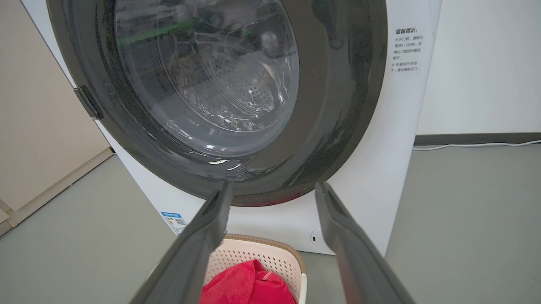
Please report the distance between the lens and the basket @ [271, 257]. That's 0.470 metres.
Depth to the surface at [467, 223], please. I'd estimate 0.565 metres.
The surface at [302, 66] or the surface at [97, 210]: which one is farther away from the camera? The surface at [97, 210], it's more distant.
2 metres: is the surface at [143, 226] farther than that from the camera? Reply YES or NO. NO
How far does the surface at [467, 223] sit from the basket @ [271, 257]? Roughly 0.567 metres.
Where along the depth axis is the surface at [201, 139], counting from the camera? It's roughly 0.418 metres from the lens.
